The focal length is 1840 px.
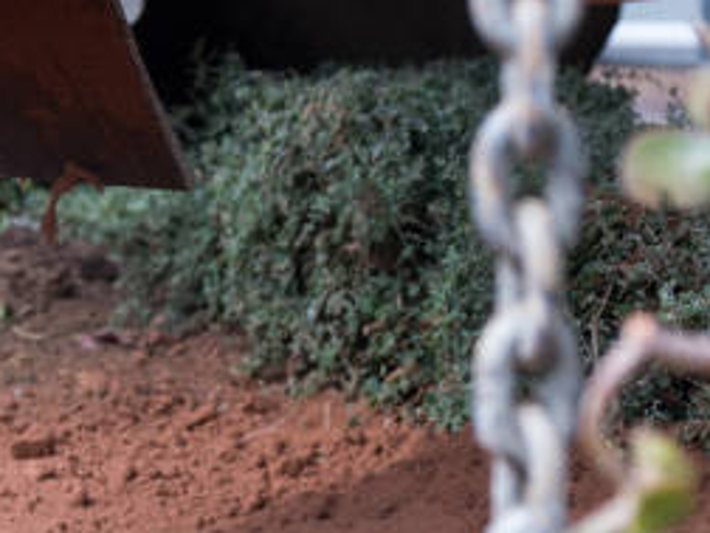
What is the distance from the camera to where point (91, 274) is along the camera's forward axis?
579 centimetres

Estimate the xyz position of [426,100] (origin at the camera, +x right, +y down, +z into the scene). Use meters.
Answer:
(0.18, -0.41, 4.64)

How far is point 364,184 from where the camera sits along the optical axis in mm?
4442

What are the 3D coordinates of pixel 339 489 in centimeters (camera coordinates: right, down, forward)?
(-3, 50, 414)

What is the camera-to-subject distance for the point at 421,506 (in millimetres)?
3955

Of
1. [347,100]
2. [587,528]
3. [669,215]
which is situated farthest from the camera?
[347,100]

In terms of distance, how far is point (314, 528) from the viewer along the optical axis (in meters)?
3.92

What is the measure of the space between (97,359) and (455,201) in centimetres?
126

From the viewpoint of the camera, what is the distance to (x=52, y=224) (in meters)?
4.01

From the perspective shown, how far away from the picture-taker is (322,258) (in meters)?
4.60

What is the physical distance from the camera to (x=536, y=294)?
1.40m

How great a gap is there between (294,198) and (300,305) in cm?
28

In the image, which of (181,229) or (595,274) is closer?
(595,274)

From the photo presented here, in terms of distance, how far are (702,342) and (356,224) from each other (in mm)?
3066

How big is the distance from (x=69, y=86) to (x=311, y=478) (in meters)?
1.09

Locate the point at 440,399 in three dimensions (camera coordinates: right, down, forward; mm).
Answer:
(194, 301, 4197)

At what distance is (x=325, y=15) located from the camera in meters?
6.13

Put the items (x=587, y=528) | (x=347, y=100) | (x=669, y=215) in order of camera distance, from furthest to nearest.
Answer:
(x=347, y=100) > (x=669, y=215) > (x=587, y=528)

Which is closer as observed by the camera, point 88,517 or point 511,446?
point 511,446

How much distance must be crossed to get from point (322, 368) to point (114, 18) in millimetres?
1304

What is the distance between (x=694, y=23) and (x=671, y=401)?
4.08ft

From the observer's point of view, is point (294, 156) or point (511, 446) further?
point (294, 156)

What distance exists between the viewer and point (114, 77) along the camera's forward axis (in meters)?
3.71
